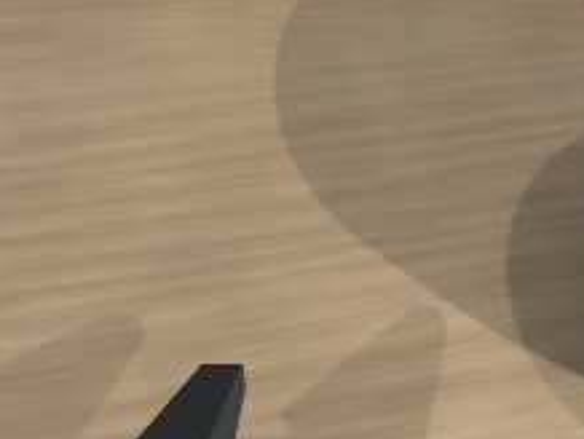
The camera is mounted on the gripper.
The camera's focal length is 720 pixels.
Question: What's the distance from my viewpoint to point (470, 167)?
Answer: 8.9 in from the camera.

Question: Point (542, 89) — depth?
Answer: 9.4 in, roughly.

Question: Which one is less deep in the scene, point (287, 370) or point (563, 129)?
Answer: It looks like point (287, 370) is nearer.

